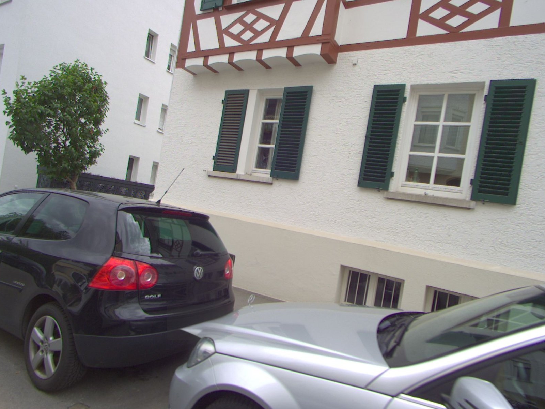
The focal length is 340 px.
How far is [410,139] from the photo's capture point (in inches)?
202

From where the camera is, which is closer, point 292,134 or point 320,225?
point 320,225

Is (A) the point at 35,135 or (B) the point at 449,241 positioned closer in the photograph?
(B) the point at 449,241

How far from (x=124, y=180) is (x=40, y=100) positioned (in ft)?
13.8

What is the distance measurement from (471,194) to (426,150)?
3.33ft

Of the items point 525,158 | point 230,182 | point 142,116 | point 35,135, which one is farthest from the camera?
point 142,116

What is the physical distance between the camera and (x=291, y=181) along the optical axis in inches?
234

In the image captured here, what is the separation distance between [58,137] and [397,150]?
32.4 feet

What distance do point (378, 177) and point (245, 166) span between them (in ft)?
8.52

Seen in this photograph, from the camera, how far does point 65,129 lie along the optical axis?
10875 mm

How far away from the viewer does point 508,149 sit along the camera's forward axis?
4.21 metres

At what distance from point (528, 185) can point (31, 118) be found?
10.8 metres

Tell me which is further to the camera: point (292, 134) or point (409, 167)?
point (292, 134)

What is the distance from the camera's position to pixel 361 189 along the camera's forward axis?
5.27 m

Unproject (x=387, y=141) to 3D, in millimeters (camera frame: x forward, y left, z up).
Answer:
(5014, -1726, 911)

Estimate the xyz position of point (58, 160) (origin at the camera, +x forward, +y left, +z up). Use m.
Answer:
(10.50, 6.52, 1.30)

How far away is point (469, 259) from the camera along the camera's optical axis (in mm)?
4397

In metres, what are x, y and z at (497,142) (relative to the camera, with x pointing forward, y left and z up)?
(4.31, -2.93, 0.77)

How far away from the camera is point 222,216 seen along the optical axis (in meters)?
6.51

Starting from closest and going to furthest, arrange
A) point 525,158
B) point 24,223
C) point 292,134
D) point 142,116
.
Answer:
point 24,223 < point 525,158 < point 292,134 < point 142,116

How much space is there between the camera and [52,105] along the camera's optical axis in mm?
9420

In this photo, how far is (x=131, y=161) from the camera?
15.9 metres

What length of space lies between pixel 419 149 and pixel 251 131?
10.0 feet
